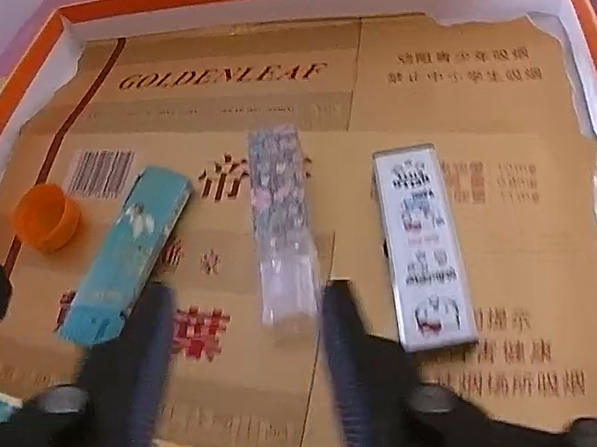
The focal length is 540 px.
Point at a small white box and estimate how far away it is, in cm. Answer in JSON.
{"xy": [421, 242], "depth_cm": 17.6}
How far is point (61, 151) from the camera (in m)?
0.266
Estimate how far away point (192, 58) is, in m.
0.297
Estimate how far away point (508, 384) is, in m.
0.149
